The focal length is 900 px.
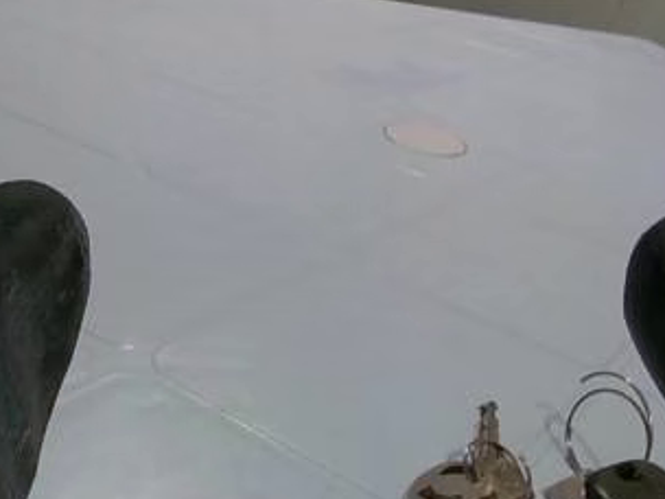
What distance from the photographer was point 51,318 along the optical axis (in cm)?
8.7

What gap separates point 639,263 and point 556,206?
36.8 cm

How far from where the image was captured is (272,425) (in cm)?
27.0

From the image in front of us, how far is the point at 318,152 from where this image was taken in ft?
1.536

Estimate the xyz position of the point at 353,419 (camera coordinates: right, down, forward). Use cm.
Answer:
(0.6, 5.1, 27.9)

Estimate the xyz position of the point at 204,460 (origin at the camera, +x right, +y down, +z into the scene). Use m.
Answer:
(-0.036, 0.058, 0.252)

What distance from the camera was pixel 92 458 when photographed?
9.61 inches

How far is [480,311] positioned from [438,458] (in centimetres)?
9.4

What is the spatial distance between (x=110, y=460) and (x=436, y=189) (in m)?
0.253

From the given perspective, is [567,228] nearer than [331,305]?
No

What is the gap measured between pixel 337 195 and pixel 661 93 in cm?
43.1

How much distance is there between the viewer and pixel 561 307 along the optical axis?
36.8 cm

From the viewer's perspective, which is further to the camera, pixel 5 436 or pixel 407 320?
pixel 407 320

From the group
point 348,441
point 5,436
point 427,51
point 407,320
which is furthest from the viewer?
point 427,51

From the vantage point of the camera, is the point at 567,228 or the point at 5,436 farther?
the point at 567,228

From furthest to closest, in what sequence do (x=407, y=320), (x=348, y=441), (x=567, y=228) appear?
(x=567, y=228) > (x=407, y=320) > (x=348, y=441)

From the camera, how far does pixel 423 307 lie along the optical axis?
0.347 meters

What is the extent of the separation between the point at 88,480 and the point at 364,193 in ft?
0.750

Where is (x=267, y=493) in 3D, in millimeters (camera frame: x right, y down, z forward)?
(-17, 65, 246)

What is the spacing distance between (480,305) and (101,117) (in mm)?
223

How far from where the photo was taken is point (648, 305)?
0.332 feet

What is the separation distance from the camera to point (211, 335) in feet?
0.994

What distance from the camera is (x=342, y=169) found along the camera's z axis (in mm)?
453
